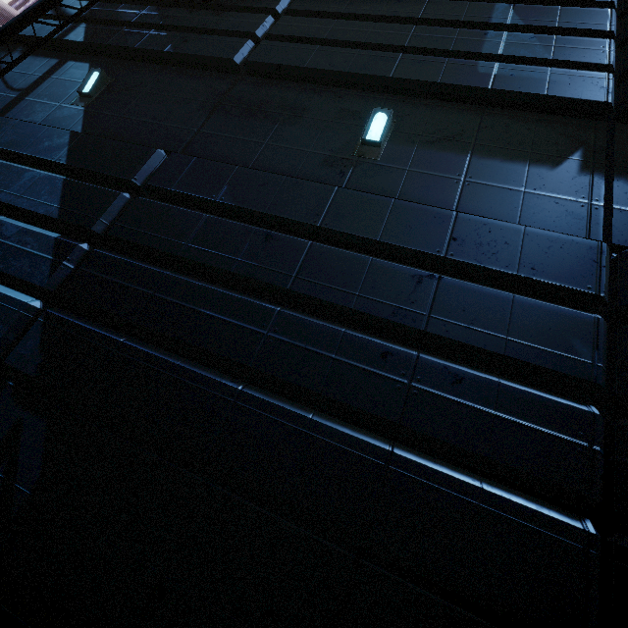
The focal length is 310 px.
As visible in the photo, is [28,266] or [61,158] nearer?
[28,266]

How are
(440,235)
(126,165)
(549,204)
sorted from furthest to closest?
(126,165) → (549,204) → (440,235)

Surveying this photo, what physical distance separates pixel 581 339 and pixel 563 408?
2.39 ft

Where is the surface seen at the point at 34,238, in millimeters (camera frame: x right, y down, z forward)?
(-3785, -1018, 4258)

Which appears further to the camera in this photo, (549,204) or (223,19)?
(223,19)

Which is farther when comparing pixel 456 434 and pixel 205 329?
pixel 205 329

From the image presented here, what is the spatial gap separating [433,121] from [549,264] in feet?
9.55

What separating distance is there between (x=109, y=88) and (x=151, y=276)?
16.4 feet

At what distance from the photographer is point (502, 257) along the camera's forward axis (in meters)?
3.43

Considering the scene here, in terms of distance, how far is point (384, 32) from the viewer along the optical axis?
18.5ft

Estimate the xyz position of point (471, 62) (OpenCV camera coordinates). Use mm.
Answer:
(2506, -4005, 4996)

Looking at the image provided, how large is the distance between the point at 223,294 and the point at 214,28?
624 centimetres

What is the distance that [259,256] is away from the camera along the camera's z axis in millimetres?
3758

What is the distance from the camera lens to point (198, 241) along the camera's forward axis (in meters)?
3.95

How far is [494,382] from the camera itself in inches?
113

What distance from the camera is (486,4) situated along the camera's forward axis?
5.70 m

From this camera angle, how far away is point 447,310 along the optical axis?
127 inches

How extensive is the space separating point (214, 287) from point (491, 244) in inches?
125

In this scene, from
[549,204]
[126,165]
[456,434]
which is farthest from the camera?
[126,165]

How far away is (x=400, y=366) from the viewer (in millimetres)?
3027

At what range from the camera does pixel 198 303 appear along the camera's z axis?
356 centimetres

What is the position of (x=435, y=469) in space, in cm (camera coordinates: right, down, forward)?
(101, 130, 263)

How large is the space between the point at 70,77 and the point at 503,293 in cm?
901
